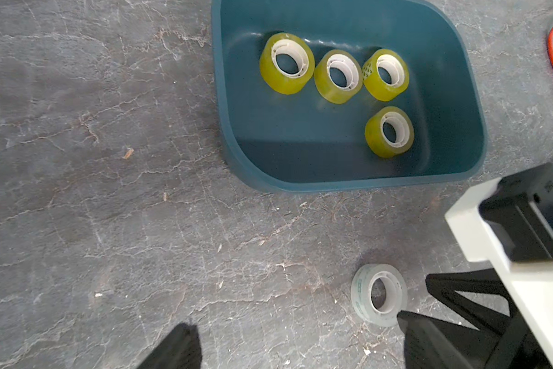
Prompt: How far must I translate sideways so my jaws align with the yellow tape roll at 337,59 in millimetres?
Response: 41 to the right

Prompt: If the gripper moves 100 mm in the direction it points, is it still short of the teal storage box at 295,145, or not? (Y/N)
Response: Y

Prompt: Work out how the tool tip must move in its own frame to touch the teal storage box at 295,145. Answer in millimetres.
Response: 1 to the left, 21 down, 195 forward

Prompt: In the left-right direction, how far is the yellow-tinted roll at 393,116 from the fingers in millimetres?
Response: 99 to the right

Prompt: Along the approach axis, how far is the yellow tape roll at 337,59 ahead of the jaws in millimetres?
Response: 256

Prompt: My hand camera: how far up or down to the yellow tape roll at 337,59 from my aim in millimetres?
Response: 39 up

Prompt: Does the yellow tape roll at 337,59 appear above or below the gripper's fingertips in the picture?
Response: above

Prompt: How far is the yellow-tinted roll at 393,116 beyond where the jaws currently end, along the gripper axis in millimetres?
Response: 242

